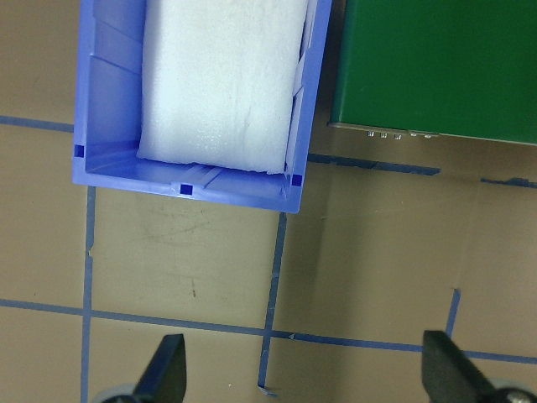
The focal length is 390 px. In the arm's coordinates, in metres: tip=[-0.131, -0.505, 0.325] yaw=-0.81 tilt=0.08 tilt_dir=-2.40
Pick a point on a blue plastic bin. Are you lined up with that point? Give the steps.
Blue plastic bin: at (109, 84)
Where the gripper would land: (281, 200)
Gap right in the image ≈ -0.160 m
Gap up in the image ≈ 0.129 m
Image right, in the arm's axes = (cos(yaw), sin(yaw)) = (cos(-0.81), sin(-0.81)) = (0.689, -0.724)
Image up, in the arm's axes = (-sin(yaw), cos(yaw)) = (0.724, 0.689)
Move = gap right × image right + gap up × image up = -0.160 × (0.689, -0.724) + 0.129 × (0.724, 0.689) = (-0.017, 0.205) m
New position = tip + move = (-0.131, -0.505) + (-0.017, 0.205) = (-0.148, -0.300) m
Distance to move = √((-0.017)² + 0.205²) = 0.206 m
Lined up (within 0.02 m)? 0.206 ≥ 0.02, so no
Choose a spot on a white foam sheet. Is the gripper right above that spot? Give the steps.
White foam sheet: at (221, 58)
Where the gripper would land: (281, 200)
Gap right in the image ≈ -0.065 m
Gap up in the image ≈ 0.163 m
Image right, in the arm's axes = (cos(yaw), sin(yaw)) = (cos(-0.81), sin(-0.81)) = (0.689, -0.724)
Image up, in the arm's axes = (-sin(yaw), cos(yaw)) = (0.724, 0.689)
Move = gap right × image right + gap up × image up = -0.065 × (0.689, -0.724) + 0.163 × (0.724, 0.689) = (0.073, 0.159) m
New position = tip + move = (-0.131, -0.505) + (0.073, 0.159) = (-0.058, -0.346) m
Distance to move = √(0.073² + 0.159²) = 0.175 m
Lined up (within 0.02 m)? 0.175 ≥ 0.02, so no
